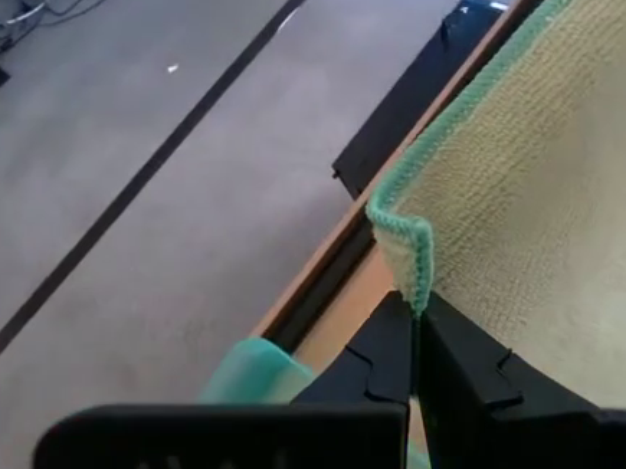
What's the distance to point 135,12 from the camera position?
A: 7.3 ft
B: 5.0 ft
A
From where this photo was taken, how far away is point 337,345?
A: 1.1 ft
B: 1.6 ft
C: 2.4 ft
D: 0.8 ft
A
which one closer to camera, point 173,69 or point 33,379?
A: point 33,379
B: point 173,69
A
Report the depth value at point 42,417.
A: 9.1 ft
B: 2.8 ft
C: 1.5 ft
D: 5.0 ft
D
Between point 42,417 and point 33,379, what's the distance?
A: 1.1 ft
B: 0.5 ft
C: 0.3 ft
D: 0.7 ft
B
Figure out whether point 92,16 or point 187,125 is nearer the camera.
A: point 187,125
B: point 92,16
A
